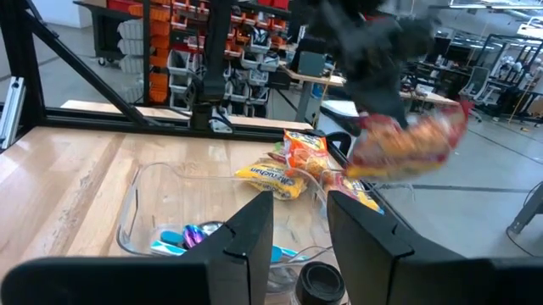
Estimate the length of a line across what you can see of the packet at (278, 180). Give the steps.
Real size ≈ 11.9 cm
Edges: (248, 166), (302, 191)
Apparent size = √((302 - 248)² + (191 - 166)²) = 60 px
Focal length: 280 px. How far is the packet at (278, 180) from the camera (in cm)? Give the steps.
Depth = focal length · real size / apparent size = 280 · 11.9 / 60 = 55.5 cm
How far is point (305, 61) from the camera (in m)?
2.170
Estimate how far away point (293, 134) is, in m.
0.564
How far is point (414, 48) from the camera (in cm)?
32.5
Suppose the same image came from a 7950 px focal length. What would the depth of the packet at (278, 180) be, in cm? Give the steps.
Depth = focal length · real size / apparent size = 7950 · 11.9 / 60 = 1576.8 cm
